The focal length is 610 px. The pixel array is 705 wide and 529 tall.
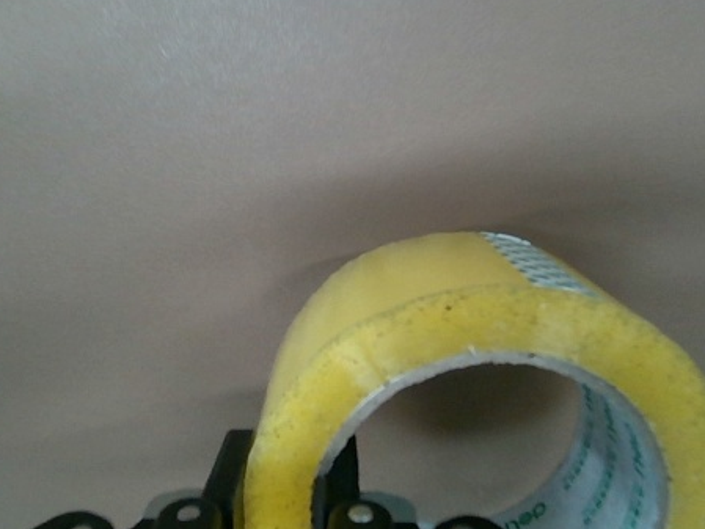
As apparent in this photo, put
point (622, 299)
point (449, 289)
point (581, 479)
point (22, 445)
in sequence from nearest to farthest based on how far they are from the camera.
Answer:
1. point (449, 289)
2. point (581, 479)
3. point (622, 299)
4. point (22, 445)

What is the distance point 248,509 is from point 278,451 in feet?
0.051

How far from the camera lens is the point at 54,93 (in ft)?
0.643

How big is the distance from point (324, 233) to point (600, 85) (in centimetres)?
9.6

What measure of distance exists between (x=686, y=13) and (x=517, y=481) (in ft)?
0.521

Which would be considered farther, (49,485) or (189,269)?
(49,485)

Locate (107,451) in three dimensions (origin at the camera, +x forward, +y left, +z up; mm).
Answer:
(227, 92, -70)

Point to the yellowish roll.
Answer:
[503,405]

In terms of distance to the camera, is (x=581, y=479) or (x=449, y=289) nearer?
(x=449, y=289)

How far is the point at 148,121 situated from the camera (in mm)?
196

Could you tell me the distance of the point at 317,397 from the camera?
128mm

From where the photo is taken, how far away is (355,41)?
185 mm

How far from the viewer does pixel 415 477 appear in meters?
0.219

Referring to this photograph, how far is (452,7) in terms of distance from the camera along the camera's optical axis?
18.0 cm

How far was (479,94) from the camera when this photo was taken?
0.610 feet

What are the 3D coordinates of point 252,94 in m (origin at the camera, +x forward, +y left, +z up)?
(0.191, 0.032, 0.054)

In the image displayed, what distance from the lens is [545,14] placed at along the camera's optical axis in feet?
0.587

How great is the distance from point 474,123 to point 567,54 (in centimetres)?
3.3
